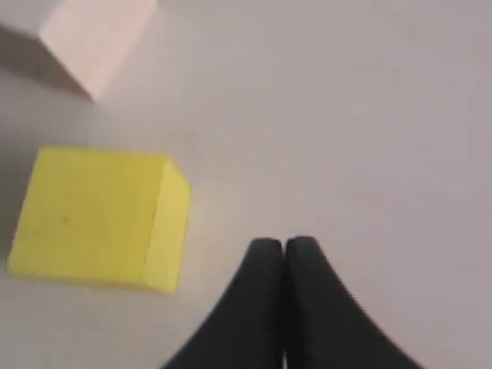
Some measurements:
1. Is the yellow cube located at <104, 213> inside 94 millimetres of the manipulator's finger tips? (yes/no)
No
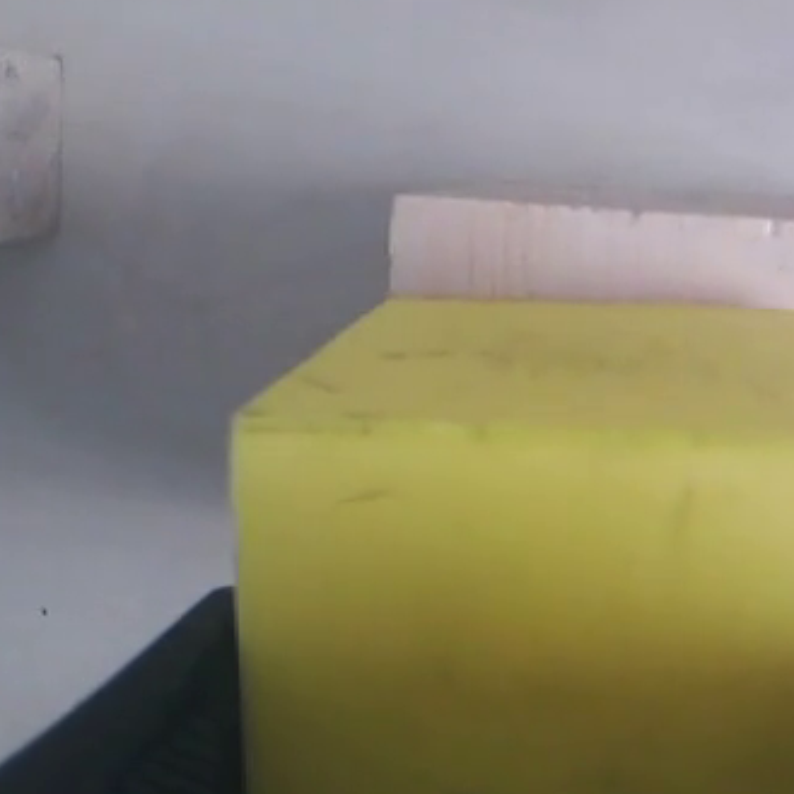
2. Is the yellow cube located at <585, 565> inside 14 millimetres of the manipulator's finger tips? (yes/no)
No
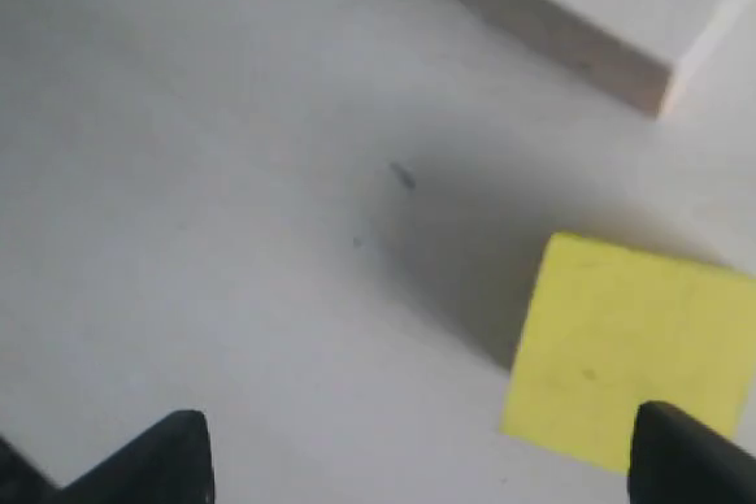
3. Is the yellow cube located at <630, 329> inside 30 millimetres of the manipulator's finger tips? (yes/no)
No
